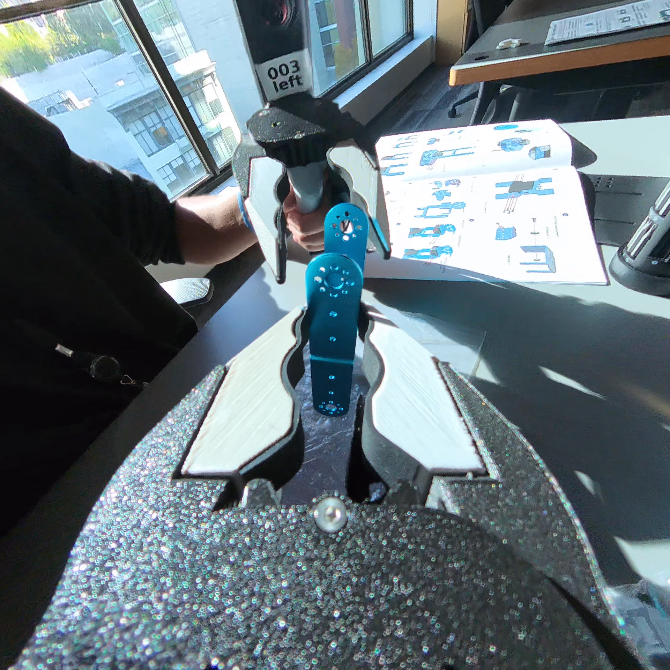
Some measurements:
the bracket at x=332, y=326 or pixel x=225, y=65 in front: the bracket at x=332, y=326
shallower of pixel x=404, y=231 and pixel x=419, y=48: pixel x=404, y=231
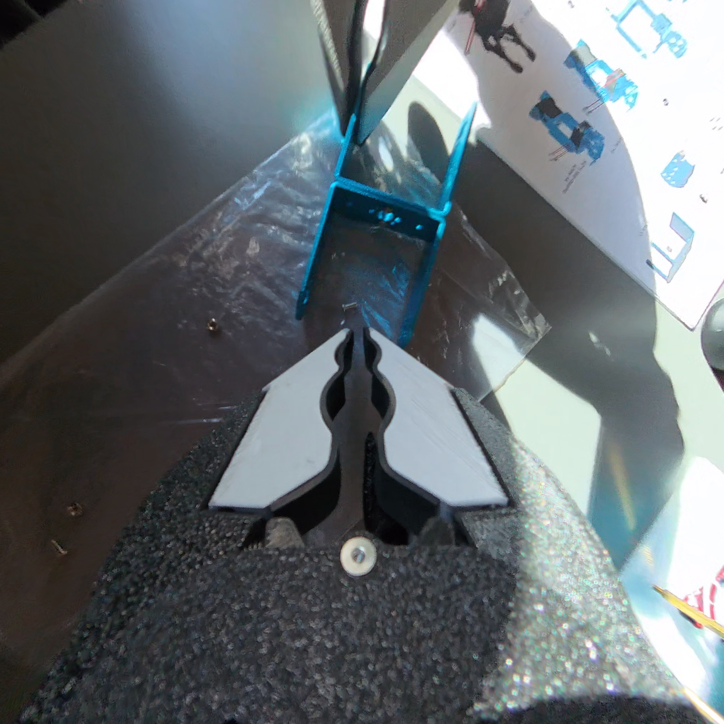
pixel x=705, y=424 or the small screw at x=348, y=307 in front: the small screw at x=348, y=307
